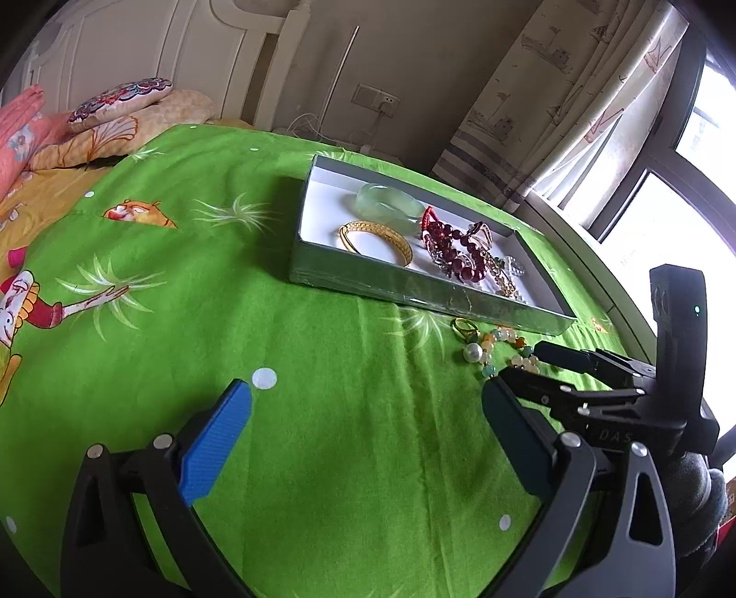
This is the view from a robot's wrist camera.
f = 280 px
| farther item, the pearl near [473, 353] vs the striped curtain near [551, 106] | striped curtain |
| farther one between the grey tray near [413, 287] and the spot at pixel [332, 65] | spot at pixel [332, 65] |
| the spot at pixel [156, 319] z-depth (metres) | 0.119 |
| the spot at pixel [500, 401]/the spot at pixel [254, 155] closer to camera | spot at pixel [500, 401] |
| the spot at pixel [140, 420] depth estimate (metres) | 0.087 |
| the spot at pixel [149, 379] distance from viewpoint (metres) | 0.100 |
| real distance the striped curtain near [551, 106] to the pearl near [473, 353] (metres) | 0.850 |
